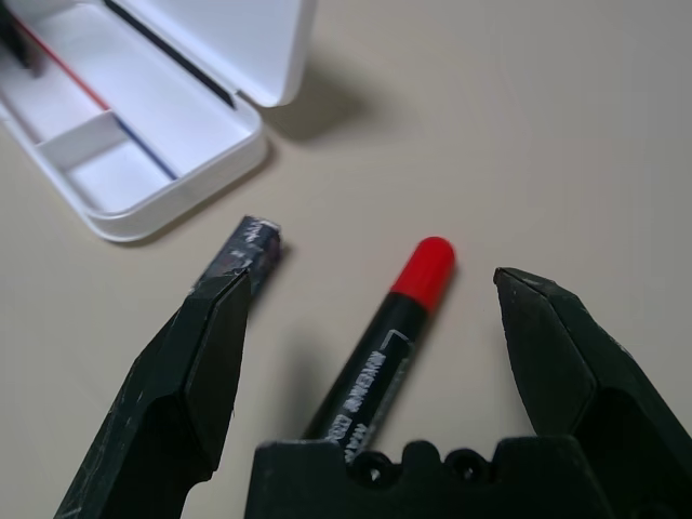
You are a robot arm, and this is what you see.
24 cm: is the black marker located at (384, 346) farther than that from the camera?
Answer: nope
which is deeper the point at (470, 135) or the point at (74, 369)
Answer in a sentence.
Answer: That's the point at (470, 135).
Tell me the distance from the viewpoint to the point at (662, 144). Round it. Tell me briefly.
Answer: Looks like 21 cm.
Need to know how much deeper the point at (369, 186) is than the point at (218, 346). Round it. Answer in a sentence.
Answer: My estimate is 10 cm.
